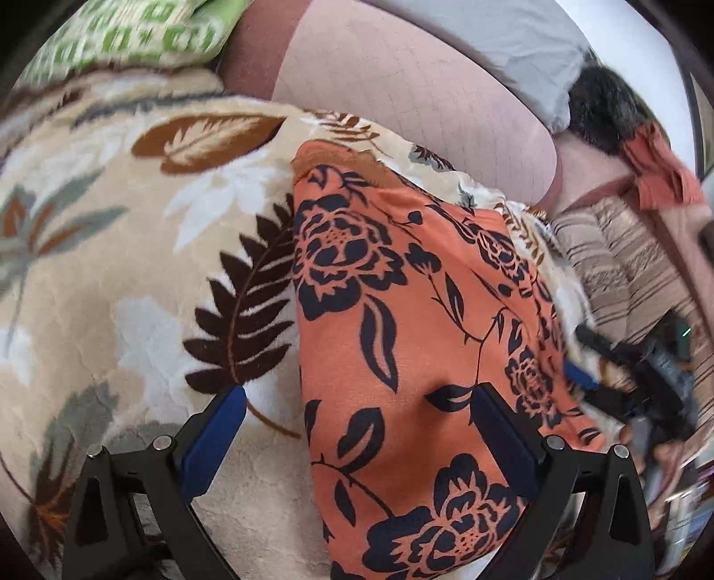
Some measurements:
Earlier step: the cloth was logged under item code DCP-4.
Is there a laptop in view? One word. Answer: No
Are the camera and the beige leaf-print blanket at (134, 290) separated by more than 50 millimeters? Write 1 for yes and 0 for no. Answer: 1
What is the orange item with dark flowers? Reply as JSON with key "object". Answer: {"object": "folded floral cloth"}
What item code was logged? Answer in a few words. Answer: DCP-4
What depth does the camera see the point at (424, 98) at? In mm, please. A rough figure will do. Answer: 336
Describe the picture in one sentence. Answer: A wide-angle view past black gripper fingers with blue pads shows an orange cloth with dark flowers lying on a beige leaf-print cover, with cushions and another gripper behind.
